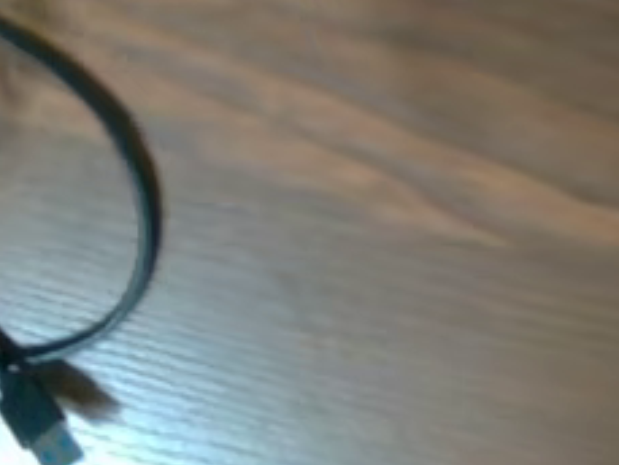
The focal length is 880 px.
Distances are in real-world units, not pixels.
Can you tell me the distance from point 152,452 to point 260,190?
89 millimetres

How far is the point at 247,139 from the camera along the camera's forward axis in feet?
0.88

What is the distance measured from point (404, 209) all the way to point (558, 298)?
55 mm

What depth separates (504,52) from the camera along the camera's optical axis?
0.27m

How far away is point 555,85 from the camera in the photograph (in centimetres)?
26.6

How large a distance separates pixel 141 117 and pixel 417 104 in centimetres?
8.4

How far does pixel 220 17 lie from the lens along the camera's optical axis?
10.40 inches

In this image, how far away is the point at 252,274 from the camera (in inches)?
10.66

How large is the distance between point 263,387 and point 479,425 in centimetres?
6.8

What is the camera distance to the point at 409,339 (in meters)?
0.27

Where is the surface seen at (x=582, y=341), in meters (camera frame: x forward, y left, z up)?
(0.272, -0.084, -0.034)

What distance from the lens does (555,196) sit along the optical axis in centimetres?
26.9

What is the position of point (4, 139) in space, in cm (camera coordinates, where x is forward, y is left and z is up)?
(26.7, 9.4, 2.9)

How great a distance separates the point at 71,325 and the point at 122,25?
0.09 metres

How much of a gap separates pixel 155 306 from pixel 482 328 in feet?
0.33

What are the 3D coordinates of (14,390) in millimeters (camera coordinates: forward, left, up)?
(271, 91, -49)

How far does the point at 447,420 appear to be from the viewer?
27.5cm

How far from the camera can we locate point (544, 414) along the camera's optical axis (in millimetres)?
274
